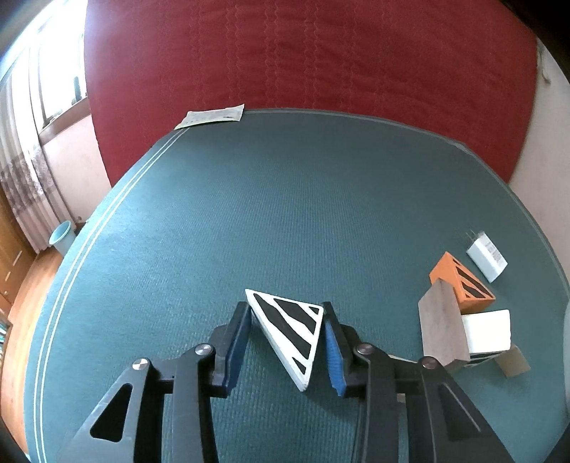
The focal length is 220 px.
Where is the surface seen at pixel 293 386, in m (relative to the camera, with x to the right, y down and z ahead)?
(0.005, 0.075, 0.104)

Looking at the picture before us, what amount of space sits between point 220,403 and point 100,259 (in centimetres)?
17.4

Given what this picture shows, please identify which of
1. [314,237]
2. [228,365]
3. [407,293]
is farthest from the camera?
[314,237]

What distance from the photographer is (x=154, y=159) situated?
289 mm

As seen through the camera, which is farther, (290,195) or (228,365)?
(290,195)

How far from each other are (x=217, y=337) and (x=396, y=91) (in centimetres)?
68.1

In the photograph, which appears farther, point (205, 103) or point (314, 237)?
point (205, 103)

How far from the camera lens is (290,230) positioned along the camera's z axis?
18.0 centimetres

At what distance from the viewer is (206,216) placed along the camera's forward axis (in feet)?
0.635

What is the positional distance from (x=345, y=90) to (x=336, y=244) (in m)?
0.518

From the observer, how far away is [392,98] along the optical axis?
1.494ft

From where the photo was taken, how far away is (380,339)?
121mm

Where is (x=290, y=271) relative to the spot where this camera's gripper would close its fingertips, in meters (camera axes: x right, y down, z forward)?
(0.005, -0.019, 0.024)

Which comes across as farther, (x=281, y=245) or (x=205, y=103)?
(x=205, y=103)

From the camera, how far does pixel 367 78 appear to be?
0.423 m

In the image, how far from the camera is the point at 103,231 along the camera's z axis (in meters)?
0.184

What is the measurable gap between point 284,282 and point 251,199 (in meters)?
0.098

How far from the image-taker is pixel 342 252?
0.166 metres

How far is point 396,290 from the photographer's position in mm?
143

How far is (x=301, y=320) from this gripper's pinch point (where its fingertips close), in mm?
26

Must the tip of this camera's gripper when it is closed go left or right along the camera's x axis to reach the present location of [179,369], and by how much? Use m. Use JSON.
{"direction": "left", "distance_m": 0.037}

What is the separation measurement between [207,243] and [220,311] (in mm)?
62

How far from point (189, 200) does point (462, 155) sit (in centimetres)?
56.9

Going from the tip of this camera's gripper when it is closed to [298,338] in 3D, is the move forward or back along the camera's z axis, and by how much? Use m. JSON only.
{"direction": "back", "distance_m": 0.033}

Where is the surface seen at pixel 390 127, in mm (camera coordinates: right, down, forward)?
(237, -272, 398)

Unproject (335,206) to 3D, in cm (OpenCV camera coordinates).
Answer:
(4.8, -4.0, 20.2)

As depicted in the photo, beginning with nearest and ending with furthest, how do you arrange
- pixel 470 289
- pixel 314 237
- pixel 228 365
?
pixel 228 365, pixel 470 289, pixel 314 237
